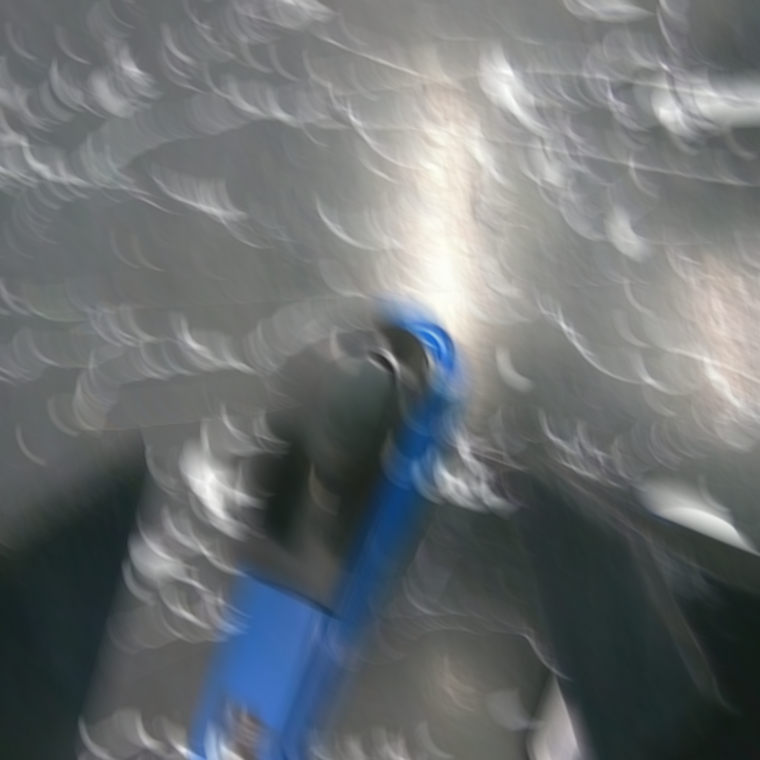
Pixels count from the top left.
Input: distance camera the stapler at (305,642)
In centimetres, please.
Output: Estimated at 14.8 cm.
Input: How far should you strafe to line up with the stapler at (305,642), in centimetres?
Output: Approximately 0.6 cm left.
